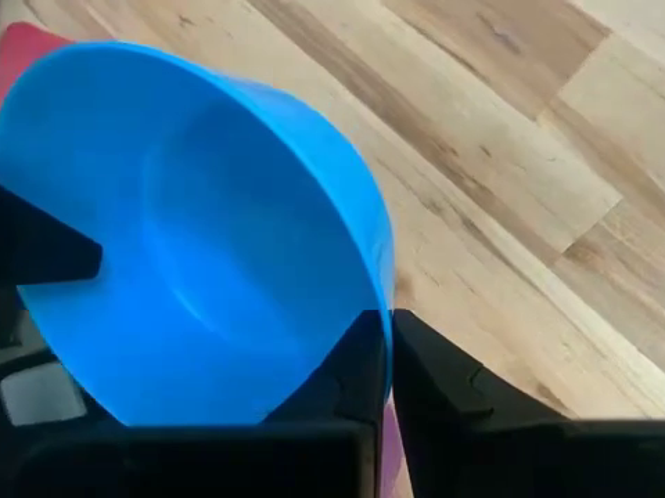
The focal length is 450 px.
> Out of the point at (x=439, y=292) and the point at (x=78, y=356), which is closer in?
the point at (x=78, y=356)
> What depth would a depth sensor at the camera report for the point at (x=117, y=90)? Roughly is fine.
around 12cm
> depth of the point at (x=86, y=212)
Roughly is fine.
around 15cm
> Can you tell how far the point at (x=76, y=173) is from the camera? Roughly is fine.
around 14cm
> So how far away from us is the point at (x=470, y=169) in this picture? Roughly is fine.
around 22cm
> Estimate the distance from the camera to the point at (x=552, y=381). Roughly is fine.
around 21cm
